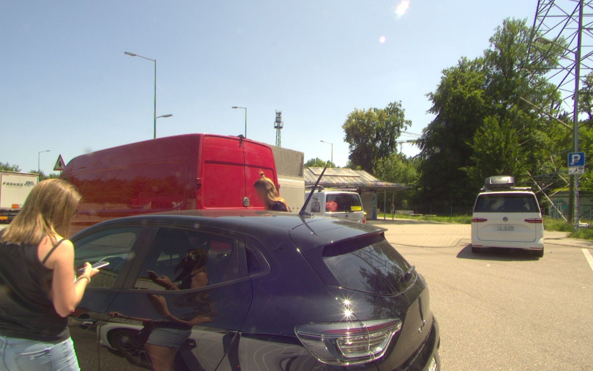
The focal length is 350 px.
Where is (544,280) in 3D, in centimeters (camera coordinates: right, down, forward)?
(495, 182, 684)

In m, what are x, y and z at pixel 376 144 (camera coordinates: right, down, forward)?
(14.98, -7.25, 65.87)

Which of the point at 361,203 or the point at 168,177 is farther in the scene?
the point at 361,203

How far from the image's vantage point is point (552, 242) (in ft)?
44.6

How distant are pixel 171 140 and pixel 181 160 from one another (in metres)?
0.45

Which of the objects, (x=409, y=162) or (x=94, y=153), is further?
(x=409, y=162)

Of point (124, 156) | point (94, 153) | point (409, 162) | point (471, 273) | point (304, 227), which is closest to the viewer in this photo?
point (304, 227)

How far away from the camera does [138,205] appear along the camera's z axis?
5739mm

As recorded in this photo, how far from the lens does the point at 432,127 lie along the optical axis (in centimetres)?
5091

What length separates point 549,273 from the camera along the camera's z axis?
24.7 ft

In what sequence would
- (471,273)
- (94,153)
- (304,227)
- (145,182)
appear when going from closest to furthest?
(304,227) → (145,182) → (94,153) → (471,273)

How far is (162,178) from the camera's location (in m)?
5.41

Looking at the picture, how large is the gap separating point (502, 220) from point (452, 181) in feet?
149

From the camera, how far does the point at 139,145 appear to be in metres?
5.98

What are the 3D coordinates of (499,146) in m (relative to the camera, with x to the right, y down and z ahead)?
(18.08, -3.32, 31.17)

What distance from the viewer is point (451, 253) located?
1078cm

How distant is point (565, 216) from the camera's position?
35.1 meters

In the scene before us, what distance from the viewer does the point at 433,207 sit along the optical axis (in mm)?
55346

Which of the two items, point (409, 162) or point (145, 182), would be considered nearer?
point (145, 182)

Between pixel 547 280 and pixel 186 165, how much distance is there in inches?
280

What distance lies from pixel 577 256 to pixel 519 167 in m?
23.1

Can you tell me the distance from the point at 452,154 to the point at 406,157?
17.7 metres

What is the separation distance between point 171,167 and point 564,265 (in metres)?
9.43
